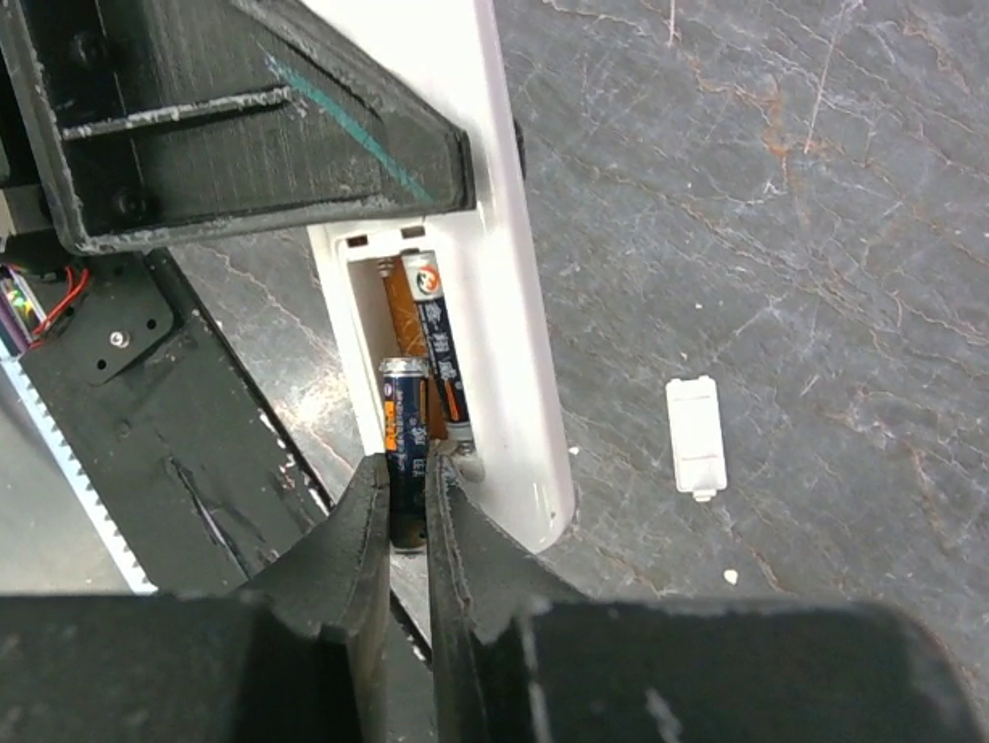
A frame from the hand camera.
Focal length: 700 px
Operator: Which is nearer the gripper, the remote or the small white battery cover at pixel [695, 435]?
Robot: The remote.
